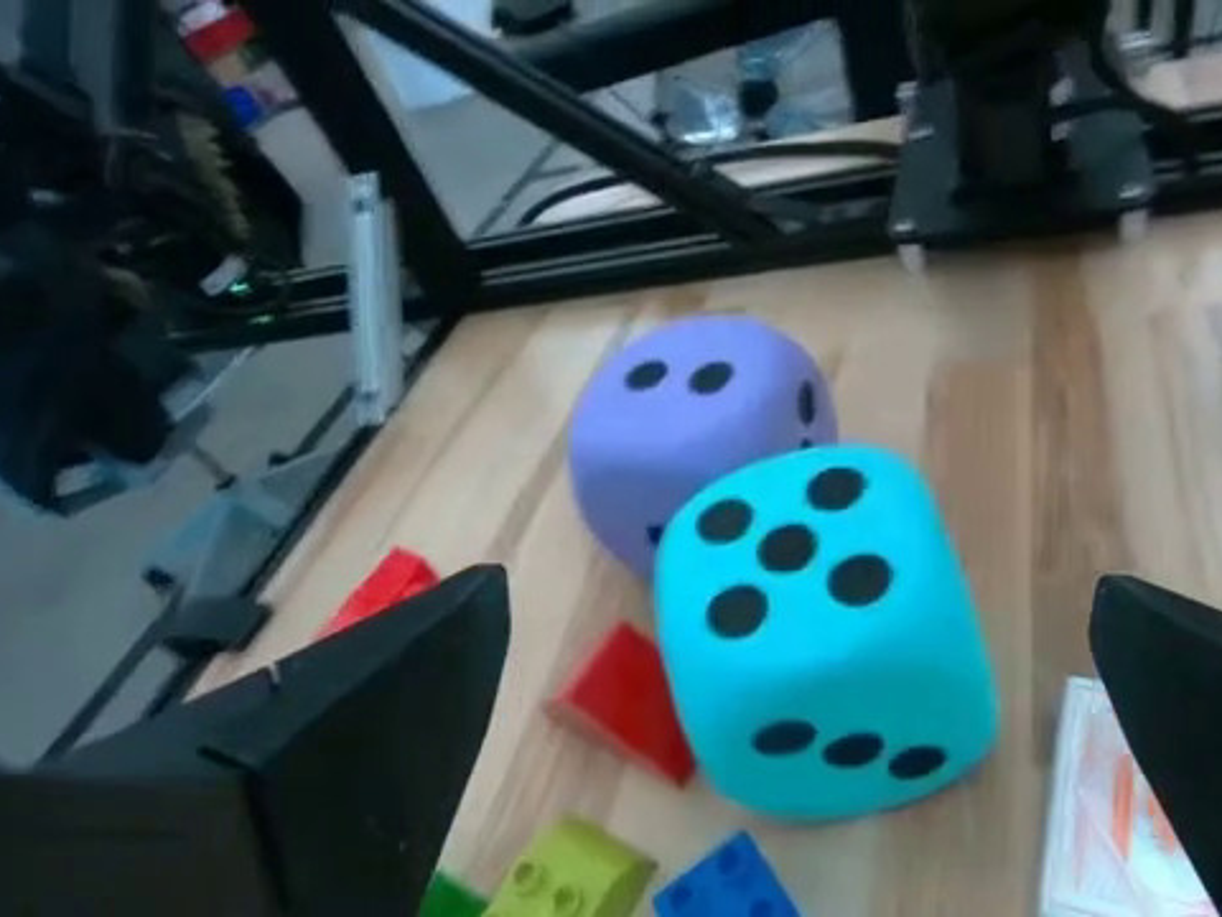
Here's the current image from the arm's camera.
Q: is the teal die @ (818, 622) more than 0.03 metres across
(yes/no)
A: Yes.
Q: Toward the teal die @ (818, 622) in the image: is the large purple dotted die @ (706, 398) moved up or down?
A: Down.
